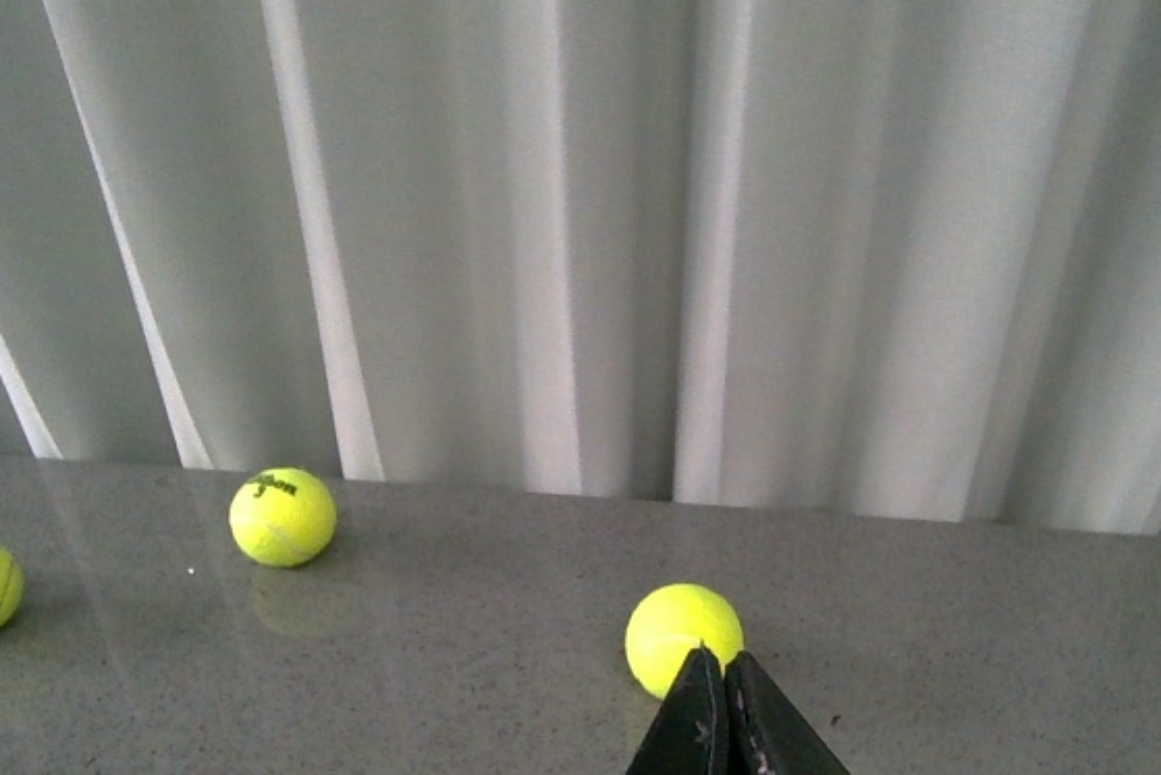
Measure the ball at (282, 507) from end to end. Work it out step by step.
Physical span ≈ 6.9 cm
Edge pixels: (282, 468), (282, 566)
Apparent span = 566 - 468 = 98 px
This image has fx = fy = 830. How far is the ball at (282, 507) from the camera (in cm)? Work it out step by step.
Depth = focal length * physical span / apparent span = 830 * 6.9 / 98 = 58.4 cm
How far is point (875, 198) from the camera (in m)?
0.58
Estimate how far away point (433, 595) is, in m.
0.57
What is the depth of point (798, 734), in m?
0.08
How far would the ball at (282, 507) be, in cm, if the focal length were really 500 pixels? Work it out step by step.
Depth = focal length * physical span / apparent span = 500 * 6.9 / 98 = 35.2 cm
